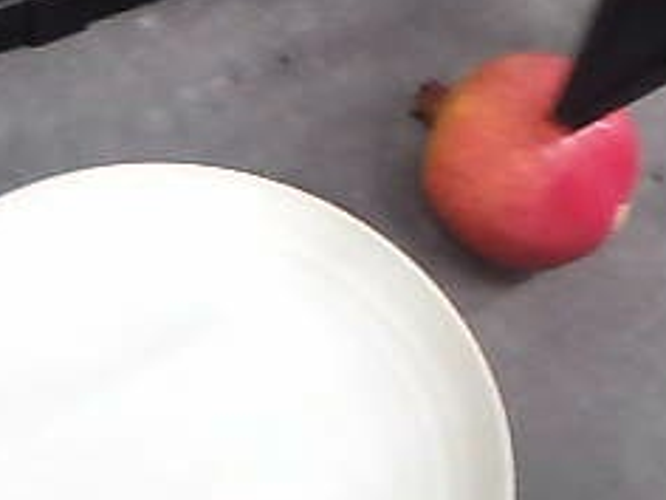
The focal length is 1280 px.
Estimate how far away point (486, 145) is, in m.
0.459
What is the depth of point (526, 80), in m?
0.473
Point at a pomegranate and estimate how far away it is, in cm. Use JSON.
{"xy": [534, 193], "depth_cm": 45.5}
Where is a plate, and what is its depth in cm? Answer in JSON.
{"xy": [227, 413], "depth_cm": 42.0}
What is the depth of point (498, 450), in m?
0.424
